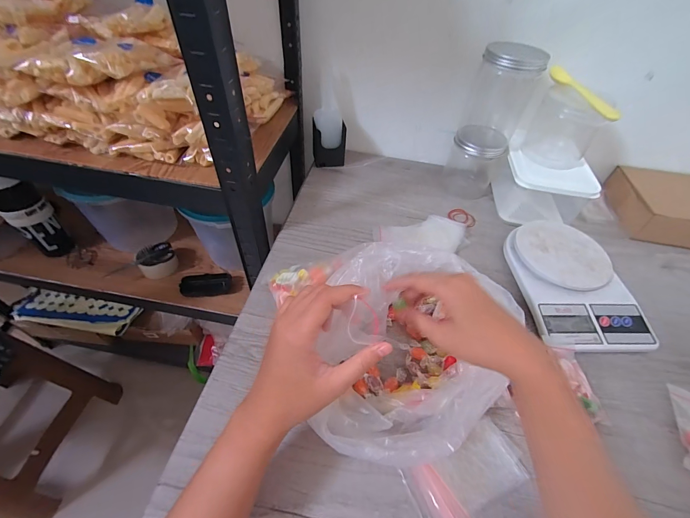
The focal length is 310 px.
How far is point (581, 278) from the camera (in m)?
0.434
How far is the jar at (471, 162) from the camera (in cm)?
58.0
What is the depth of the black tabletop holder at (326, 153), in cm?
62.6
